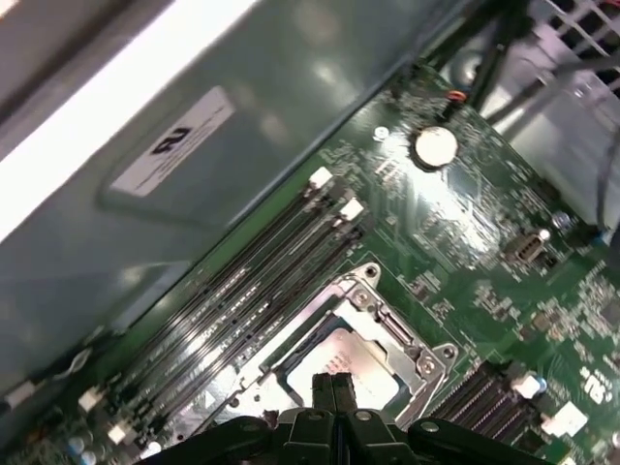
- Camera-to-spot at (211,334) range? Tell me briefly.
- Around 7.6 inches.
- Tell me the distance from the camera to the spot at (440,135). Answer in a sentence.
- It's 7.5 inches away.
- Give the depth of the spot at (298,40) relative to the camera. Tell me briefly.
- 3.6 inches, roughly.
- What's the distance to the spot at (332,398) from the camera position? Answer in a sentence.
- That's 5.2 inches.
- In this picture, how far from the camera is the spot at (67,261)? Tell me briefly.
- Roughly 3.6 inches from the viewpoint.
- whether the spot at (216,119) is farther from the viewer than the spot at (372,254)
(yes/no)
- no
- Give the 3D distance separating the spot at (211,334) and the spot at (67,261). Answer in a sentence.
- That's roughly 4.3 inches.
